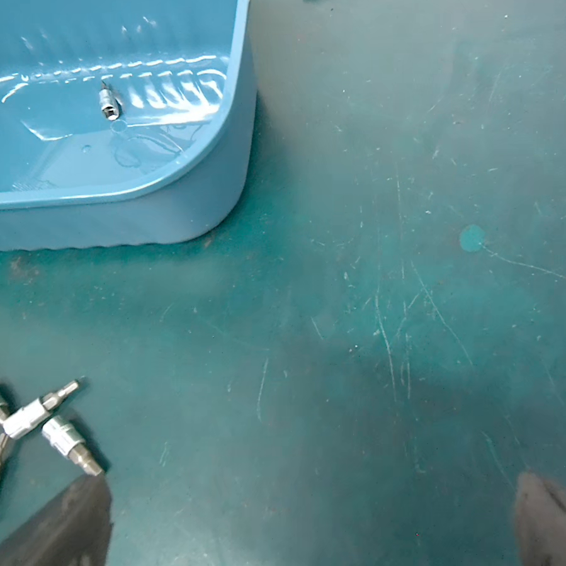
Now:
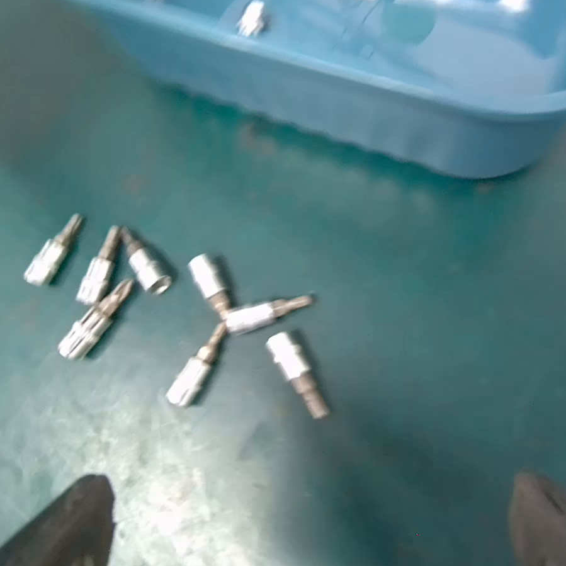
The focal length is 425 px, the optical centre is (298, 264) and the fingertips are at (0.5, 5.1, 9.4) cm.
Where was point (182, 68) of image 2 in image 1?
out of view
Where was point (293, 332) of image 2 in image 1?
[70, 415]
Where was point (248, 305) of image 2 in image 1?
[21, 409]
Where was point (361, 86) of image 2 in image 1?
[46, 204]
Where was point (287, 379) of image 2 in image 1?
[66, 457]
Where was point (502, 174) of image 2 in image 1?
[213, 227]
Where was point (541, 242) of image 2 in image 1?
[255, 264]
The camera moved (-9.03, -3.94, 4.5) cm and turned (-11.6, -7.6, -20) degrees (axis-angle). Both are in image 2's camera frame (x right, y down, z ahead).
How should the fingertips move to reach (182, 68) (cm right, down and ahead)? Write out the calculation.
Same point in image 1: out of view, so can't triangulate
Estimated depth ≈ 18.7 cm
Right of the camera ≈ -5.1 cm
Down from the camera ≈ -8.1 cm
Offset = (right, down, depth) - fingertips = (-5.1, -8.1, 18.7) - (0.5, 5.1, 9.4) = (-5.6, -13.2, 9.3) cm
Would closing now pinch that exact spot? no
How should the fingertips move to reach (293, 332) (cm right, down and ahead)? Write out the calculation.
Same point in image 1: (70, 415)
Lens distortion: small
Corrected for the turn = (70, 415) rotated by (11.6, 7.6, 20) degrees = (123, 250)
Shift in x = 123 - 293 = -170 px
Pixels from centre = 123 - 298 = -175 px
Depth = (focal length * move right - pixels from centre * move ahead) / shift = (425 * (-9.03) - (-175) * 4.5) / (-170) = (-3837.75 - (-787.5)) / (-170) = -3050.25 / (-170) = 17.9 cm
Right of the camera ≈ -0.2 cm
Down from the camera ≈ 2.7 cm
Offset = (right, down, depth) - fingertips = (-0.2, 2.7, 17.9) - (0.5, 5.1, 9.4) = (-0.7, -2.4, 8.5) cm
Would closing now pinch that exact spot? no
